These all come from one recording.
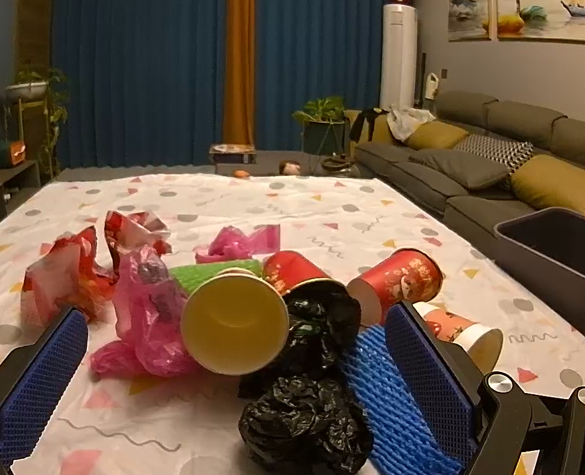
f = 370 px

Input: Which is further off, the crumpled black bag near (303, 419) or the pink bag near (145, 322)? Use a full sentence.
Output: In this photo, of the crumpled black bag near (303, 419) and the pink bag near (145, 322), the more distant one is the pink bag.
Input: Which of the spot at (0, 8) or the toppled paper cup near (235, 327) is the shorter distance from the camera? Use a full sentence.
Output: Checking the spot at (0, 8) against the toppled paper cup near (235, 327), the one with less depth is the toppled paper cup near (235, 327).
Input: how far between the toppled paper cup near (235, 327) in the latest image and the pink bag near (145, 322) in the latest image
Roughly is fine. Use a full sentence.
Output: Going straight from the toppled paper cup near (235, 327) in the latest image to the pink bag near (145, 322) in the latest image covers 66 mm.
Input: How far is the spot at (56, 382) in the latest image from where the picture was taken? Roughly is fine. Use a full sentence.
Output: In camera coordinates, the spot at (56, 382) in the latest image has a depth of 79 mm.
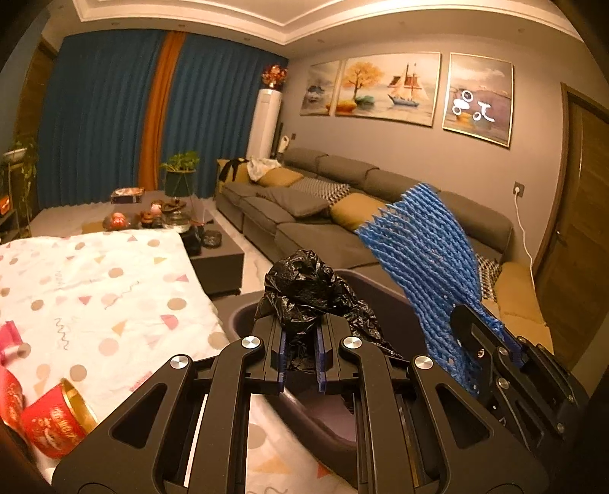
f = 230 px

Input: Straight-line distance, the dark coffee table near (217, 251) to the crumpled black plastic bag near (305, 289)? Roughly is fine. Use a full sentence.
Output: The segment joining the dark coffee table near (217, 251) and the crumpled black plastic bag near (305, 289) has a length of 963 mm.
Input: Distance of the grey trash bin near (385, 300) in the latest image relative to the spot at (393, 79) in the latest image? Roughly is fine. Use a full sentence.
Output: Between the spot at (393, 79) in the latest image and the grey trash bin near (385, 300) in the latest image, the distance is 2254 mm.
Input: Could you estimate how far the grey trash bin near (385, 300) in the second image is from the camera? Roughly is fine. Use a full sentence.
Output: The grey trash bin near (385, 300) in the second image lies at roughly 335 mm from the camera.
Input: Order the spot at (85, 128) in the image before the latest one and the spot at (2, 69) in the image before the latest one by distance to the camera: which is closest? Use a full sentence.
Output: The spot at (85, 128) in the image before the latest one and the spot at (2, 69) in the image before the latest one differ in depth, and the closer of them is the spot at (2, 69) in the image before the latest one.
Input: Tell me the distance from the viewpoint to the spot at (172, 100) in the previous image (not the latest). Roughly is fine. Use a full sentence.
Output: Along the camera's viewing axis, the spot at (172, 100) in the previous image (not the latest) is 3032 mm out.
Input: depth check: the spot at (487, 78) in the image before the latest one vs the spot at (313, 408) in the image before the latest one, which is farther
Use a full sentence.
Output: Of the spot at (487, 78) in the image before the latest one and the spot at (313, 408) in the image before the latest one, the one with the larger depth is the spot at (487, 78) in the image before the latest one.
